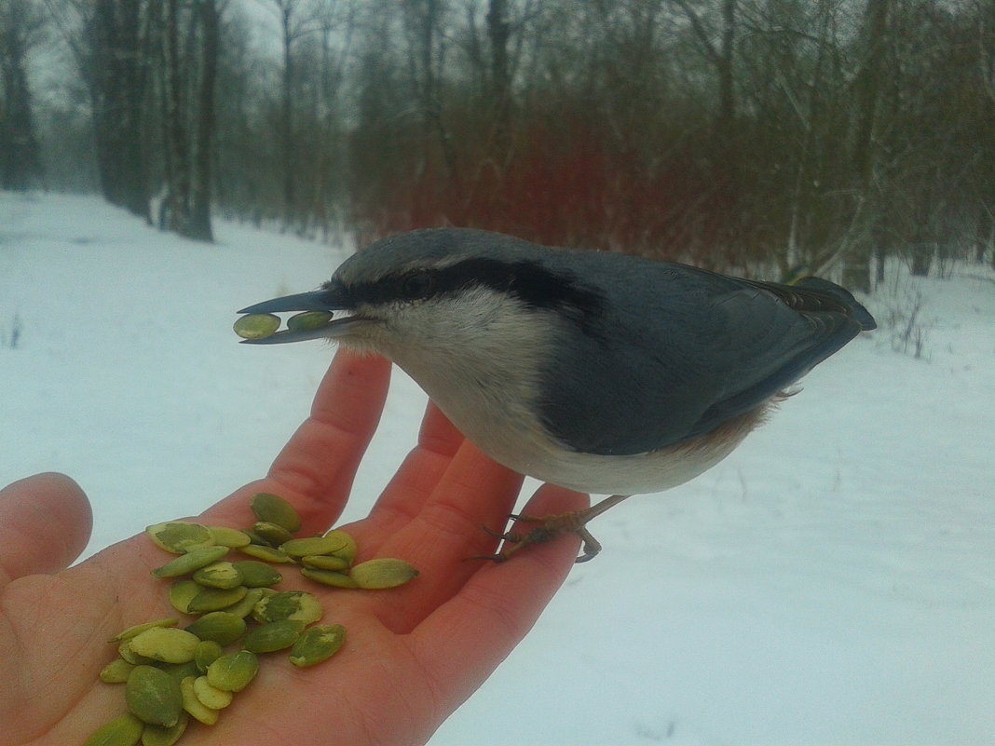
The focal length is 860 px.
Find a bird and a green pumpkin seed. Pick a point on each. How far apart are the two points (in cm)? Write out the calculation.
Bird: pixel (577, 357), depth ≈ 16.6 cm
Green pumpkin seed: pixel (191, 561), depth ≈ 17.9 cm
Offset in the image plane ≈ 8.9 cm
Depth offset = 17.9 - 16.6 = 1.3 cm
Straight-line distance = √(offset in the image plane² + depth offset²) = √(8.9² + 1.3²) = 9.0 cm
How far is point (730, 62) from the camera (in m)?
0.251
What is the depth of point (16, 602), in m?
0.164
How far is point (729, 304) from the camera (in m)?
0.188
